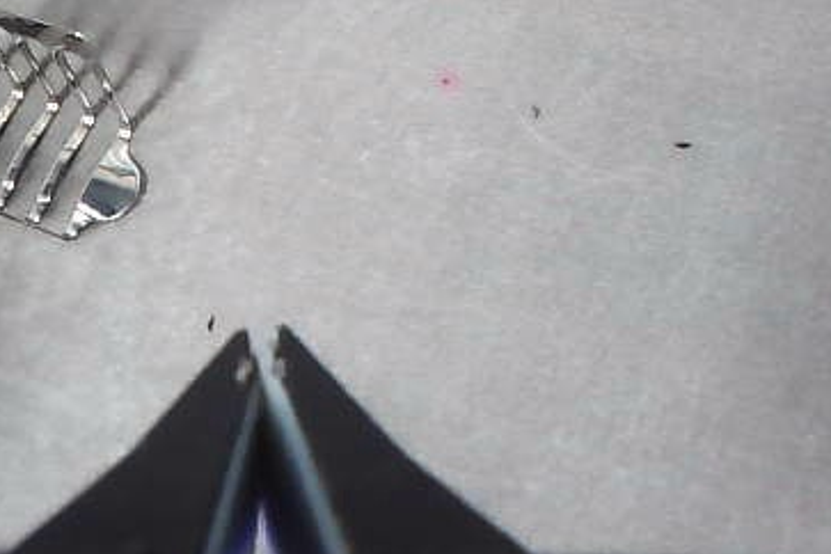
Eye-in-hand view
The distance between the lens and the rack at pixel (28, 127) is 44.3 centimeters.
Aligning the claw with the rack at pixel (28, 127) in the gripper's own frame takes 10.1 centimeters to the left and 7.6 centimeters down.
